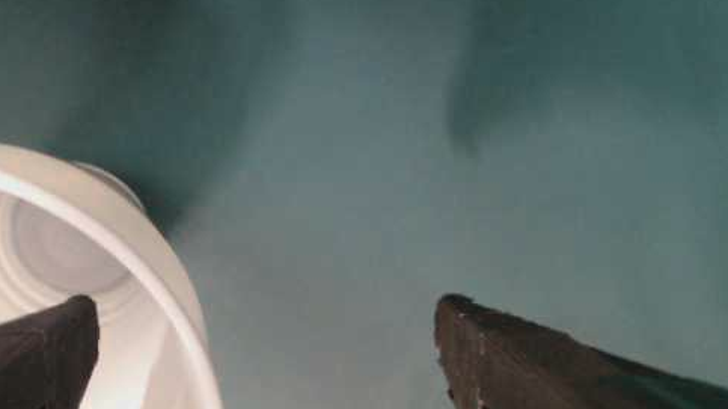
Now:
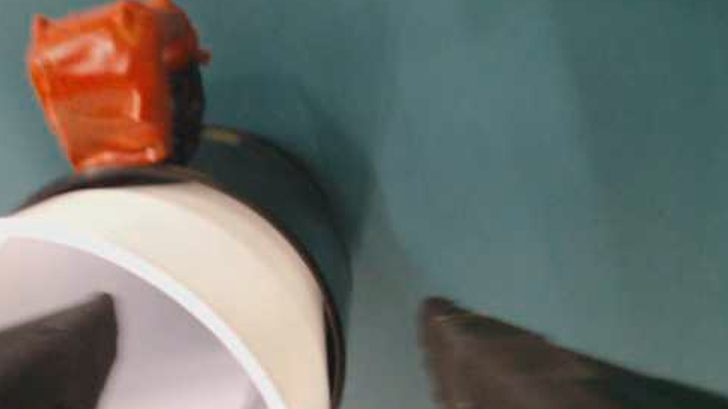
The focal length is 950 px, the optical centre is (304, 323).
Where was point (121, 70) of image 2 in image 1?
out of view
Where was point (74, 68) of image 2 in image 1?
out of view
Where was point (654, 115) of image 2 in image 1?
out of view
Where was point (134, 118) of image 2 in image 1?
out of view
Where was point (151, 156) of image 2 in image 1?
out of view
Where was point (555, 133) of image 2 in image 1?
out of view
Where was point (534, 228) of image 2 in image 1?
out of view
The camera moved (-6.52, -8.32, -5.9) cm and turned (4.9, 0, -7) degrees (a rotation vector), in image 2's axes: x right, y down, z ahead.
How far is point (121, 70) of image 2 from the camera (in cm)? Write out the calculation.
Same point in image 1: out of view, so can't triangulate
Estimated depth ≈ 15.5 cm
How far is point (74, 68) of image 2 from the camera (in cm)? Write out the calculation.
Same point in image 1: out of view, so can't triangulate
Estimated depth ≈ 15.5 cm
